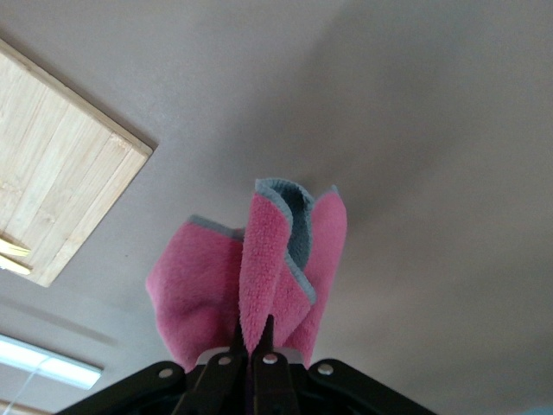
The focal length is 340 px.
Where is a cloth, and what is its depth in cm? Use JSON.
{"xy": [218, 274], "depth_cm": 17.1}
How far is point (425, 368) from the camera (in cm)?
60.7
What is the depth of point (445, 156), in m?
0.338
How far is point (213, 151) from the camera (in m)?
0.358
